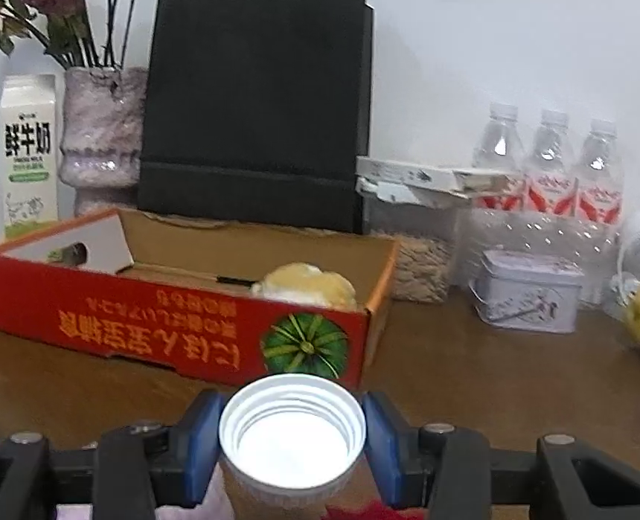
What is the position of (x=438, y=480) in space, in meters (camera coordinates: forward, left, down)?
(0.079, -0.018, 0.034)

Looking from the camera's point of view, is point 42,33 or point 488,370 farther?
point 42,33

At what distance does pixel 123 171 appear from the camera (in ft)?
2.035

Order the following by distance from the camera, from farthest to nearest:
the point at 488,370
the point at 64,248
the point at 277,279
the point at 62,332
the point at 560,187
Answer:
1. the point at 560,187
2. the point at 64,248
3. the point at 277,279
4. the point at 488,370
5. the point at 62,332

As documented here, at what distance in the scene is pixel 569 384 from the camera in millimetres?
417

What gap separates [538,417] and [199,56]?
49.2 cm

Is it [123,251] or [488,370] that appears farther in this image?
[123,251]

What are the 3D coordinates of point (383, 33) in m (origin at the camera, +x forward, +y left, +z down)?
(0.630, -0.079, -0.275)

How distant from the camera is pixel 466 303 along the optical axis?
1.958ft

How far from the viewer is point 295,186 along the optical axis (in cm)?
57.7

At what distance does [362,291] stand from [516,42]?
1.154 ft

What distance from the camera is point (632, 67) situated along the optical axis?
1.873 feet

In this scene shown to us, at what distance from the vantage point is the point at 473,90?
0.625 metres

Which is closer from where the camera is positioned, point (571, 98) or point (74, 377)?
point (74, 377)

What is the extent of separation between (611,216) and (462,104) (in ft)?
0.723

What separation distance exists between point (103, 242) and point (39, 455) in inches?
21.19

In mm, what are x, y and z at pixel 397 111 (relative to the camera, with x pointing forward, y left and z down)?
(651, -94, -179)

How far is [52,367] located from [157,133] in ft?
1.054

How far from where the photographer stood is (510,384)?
16.33 inches

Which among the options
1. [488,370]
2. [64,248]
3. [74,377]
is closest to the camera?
[74,377]

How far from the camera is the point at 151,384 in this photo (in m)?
0.372

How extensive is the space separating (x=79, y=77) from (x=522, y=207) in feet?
1.758

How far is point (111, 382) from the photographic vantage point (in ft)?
1.195
